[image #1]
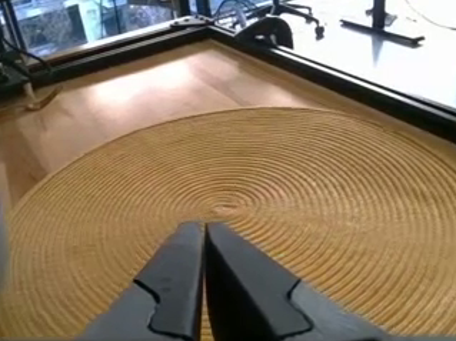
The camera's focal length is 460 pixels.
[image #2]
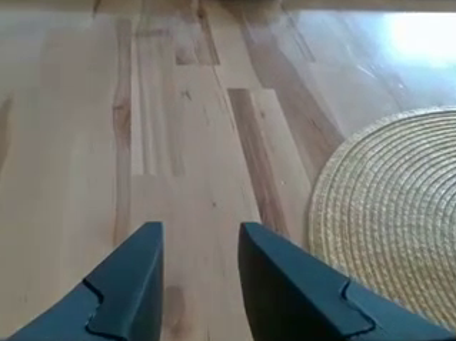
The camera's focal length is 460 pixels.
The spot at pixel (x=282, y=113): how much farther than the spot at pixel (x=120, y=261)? 33.5 centimetres
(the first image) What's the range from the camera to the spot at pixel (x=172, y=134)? 48.9 centimetres
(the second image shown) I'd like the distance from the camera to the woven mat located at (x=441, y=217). 34.5 centimetres
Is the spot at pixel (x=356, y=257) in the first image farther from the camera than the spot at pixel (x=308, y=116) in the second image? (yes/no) no
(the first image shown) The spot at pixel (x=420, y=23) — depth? 330.8 centimetres
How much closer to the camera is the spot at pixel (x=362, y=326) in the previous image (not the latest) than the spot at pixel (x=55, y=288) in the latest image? 19.3 centimetres
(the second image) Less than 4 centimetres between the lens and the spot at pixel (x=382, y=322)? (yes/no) no
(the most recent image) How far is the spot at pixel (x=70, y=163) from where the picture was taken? 33.4 centimetres
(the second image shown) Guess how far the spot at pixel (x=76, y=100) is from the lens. 39.1 centimetres
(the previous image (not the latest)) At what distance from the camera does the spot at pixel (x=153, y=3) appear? 310.6 centimetres
